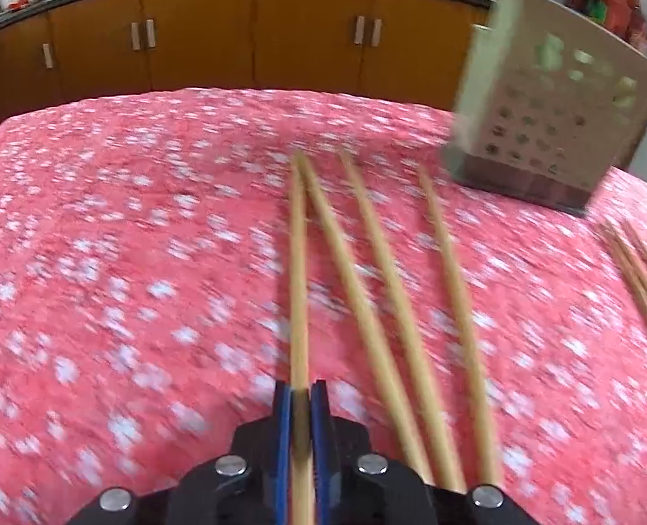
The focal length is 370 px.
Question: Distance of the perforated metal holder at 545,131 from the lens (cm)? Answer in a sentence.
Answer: The camera sees the perforated metal holder at 545,131 at a depth of 20.9 centimeters.

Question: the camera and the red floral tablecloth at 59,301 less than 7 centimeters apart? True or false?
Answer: false

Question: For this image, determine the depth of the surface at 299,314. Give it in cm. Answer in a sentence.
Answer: The camera is separated from the surface at 299,314 by 15.1 centimeters.

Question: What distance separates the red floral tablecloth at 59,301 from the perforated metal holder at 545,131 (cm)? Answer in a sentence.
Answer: The red floral tablecloth at 59,301 and the perforated metal holder at 545,131 are 30.0 centimeters apart.

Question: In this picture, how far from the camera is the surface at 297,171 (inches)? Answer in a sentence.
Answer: The estimated depth of the surface at 297,171 from the camera is 9.0 inches.

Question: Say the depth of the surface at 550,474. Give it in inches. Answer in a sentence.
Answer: The camera is separated from the surface at 550,474 by 4.4 inches.

